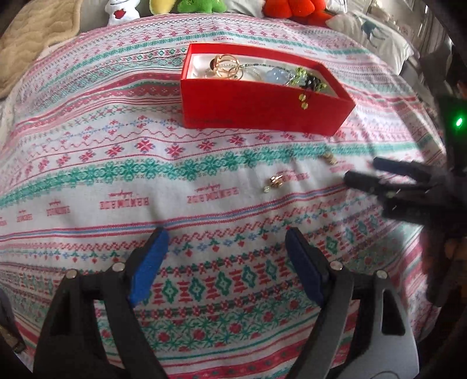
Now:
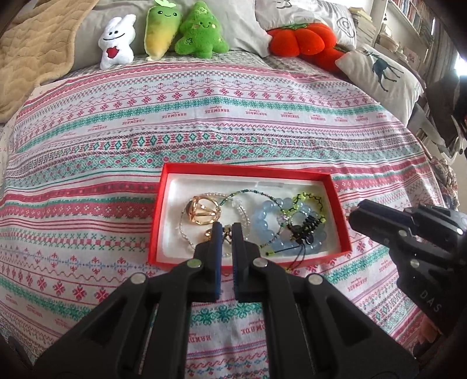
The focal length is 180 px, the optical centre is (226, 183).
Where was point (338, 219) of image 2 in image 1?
[335, 86]
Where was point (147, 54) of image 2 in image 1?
[153, 14]
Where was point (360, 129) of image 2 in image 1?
[349, 65]
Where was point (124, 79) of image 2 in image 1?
[138, 25]
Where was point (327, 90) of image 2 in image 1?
[317, 35]
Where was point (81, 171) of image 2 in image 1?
[104, 76]
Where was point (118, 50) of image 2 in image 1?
[125, 12]
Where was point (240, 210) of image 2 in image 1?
[254, 73]
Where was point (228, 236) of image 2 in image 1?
hidden
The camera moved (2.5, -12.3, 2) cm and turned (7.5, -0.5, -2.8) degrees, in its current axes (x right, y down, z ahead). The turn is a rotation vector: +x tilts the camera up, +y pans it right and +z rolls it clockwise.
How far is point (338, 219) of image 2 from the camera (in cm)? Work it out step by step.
Match in image 1: (335, 86)
Lens distortion: too large to triangulate
Depth: about 15.8 cm
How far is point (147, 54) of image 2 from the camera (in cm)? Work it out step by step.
Match in image 1: (153, 14)
Lens distortion: too large to triangulate
Depth: about 39.1 cm
